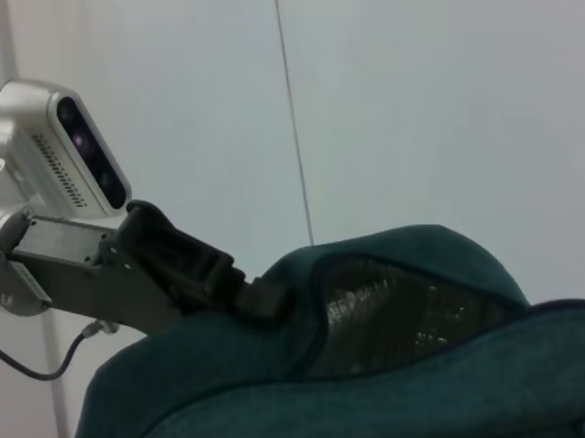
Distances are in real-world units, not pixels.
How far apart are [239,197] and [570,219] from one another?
339 millimetres

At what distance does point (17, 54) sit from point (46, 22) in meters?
0.122

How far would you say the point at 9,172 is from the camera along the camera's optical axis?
440 millimetres

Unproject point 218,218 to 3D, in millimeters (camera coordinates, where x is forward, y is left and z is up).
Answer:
(781, 69, 1)

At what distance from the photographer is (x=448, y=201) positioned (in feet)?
1.798

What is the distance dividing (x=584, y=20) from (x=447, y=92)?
0.334ft

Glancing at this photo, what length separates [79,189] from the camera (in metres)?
0.445

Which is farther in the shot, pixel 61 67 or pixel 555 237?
pixel 61 67

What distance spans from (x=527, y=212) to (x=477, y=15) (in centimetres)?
12.2

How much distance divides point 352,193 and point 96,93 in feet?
1.514

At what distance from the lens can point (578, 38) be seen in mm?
464

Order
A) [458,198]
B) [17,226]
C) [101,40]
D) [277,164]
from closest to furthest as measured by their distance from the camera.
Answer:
[17,226] < [458,198] < [277,164] < [101,40]

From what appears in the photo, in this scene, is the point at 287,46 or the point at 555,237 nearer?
the point at 555,237

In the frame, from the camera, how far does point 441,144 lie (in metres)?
0.548

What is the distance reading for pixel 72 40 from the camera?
1.015m

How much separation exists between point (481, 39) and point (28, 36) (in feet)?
2.574

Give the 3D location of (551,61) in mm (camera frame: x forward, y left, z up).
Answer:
(479, -144, 88)

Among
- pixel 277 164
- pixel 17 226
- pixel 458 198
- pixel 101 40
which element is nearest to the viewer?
pixel 17 226

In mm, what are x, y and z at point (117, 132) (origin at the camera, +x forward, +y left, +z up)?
(942, 196, 97)

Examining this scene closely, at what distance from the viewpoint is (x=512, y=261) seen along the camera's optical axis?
20.16 inches

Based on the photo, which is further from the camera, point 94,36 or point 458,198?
point 94,36

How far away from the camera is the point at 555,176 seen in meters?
0.484

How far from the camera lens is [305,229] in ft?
2.208
